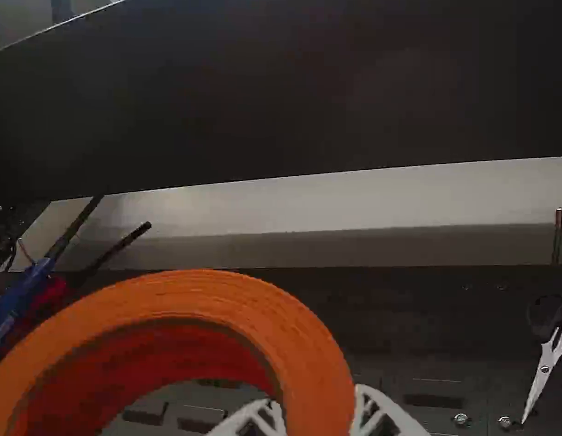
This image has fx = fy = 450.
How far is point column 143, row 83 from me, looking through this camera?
~65.9 centimeters
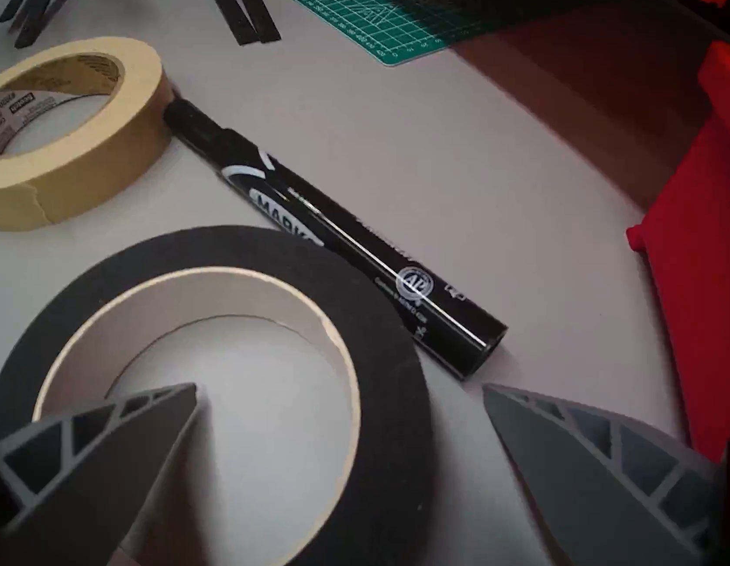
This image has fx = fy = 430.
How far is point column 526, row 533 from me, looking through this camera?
~10.3 centimeters
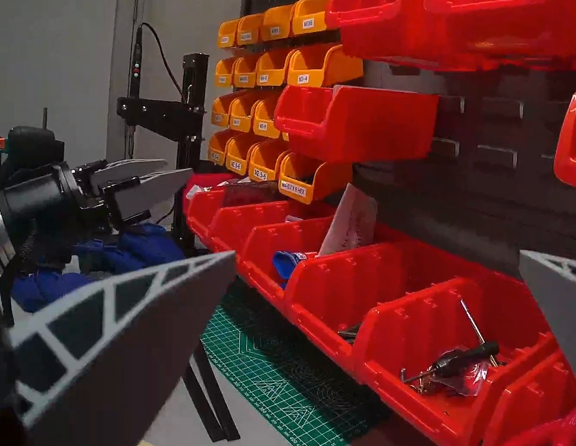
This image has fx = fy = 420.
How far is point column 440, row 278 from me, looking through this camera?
~42.8 centimeters
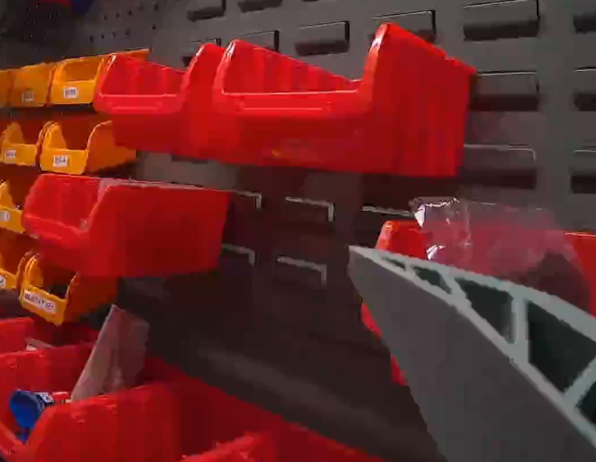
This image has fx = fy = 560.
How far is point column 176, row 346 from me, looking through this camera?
~56.3 centimeters
